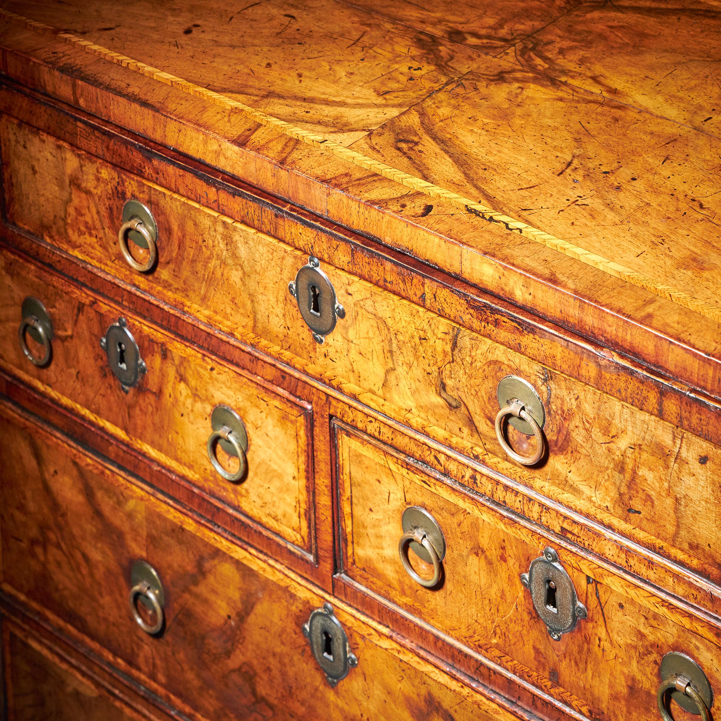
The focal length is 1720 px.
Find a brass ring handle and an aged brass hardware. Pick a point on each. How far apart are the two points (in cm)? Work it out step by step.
Brass ring handle: pixel (528, 419), depth ≈ 95.8 cm
Aged brass hardware: pixel (553, 594), depth ≈ 100.4 cm
Gap across the image ≈ 10.6 cm
Depth gap = 100.4 - 95.8 = 4.6 cm
Total distance = √(gap across the image² + depth gap²) = √(10.6² + 4.6²) = 11.6 cm
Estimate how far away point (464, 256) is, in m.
0.94
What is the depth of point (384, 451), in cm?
104.8
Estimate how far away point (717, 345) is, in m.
0.87
